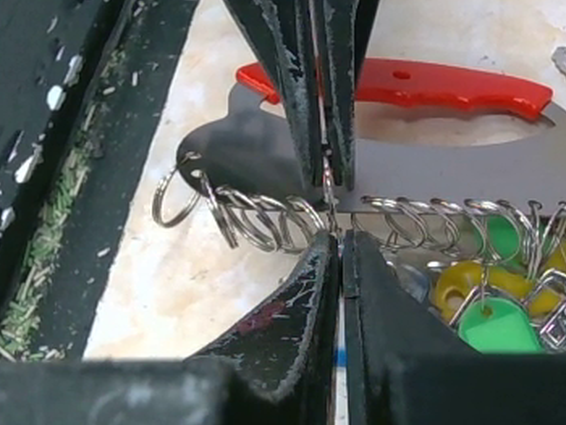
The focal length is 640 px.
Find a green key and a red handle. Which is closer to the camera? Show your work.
Green key: pixel (495, 325), depth ≈ 18.8 cm
Red handle: pixel (398, 83), depth ≈ 23.4 cm
Depths: 18.8 < 23.4
Closer to the camera: green key
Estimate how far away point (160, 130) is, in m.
0.245
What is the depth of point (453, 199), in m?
0.175
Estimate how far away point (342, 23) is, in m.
0.146
